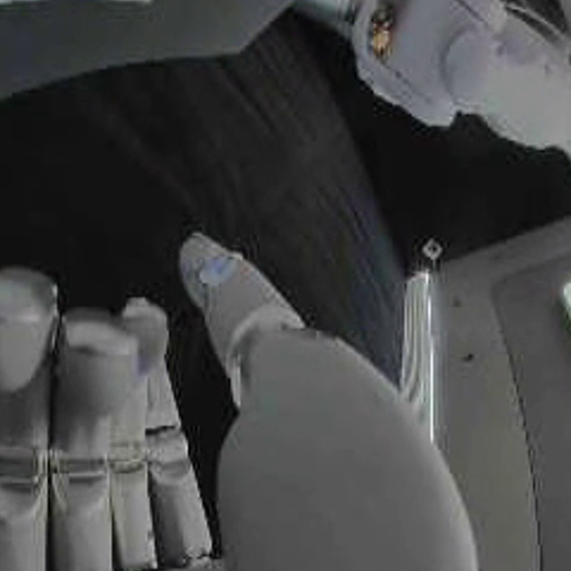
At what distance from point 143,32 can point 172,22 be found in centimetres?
5.2

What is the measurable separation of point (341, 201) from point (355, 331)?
651 millimetres

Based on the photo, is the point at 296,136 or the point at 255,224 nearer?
the point at 255,224

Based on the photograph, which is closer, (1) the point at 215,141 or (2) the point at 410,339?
(1) the point at 215,141

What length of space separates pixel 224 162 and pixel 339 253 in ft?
2.772

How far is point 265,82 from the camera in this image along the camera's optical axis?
1.495m

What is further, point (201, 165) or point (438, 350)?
point (438, 350)

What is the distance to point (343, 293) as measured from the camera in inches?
65.35

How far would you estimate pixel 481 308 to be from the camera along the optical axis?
2111mm

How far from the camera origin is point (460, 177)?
244.8 centimetres

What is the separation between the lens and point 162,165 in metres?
0.815

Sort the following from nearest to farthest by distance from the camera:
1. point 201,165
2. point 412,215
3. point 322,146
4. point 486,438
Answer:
point 201,165, point 486,438, point 322,146, point 412,215

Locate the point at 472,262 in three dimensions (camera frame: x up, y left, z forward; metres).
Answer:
(0.211, -1.553, 2.520)

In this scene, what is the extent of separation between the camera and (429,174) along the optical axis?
2.564 m

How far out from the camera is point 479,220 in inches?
98.41

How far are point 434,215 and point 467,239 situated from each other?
326 millimetres

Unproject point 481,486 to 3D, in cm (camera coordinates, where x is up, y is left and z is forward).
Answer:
(-68.7, -97.8, 127.8)

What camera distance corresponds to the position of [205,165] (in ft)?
3.192

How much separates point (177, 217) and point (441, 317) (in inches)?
83.29

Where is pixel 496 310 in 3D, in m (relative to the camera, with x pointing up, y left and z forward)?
(-0.063, -1.443, 2.003)

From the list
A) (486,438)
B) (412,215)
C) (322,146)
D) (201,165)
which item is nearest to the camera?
(201,165)

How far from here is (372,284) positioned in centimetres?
210.8

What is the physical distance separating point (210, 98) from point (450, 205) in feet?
7.265
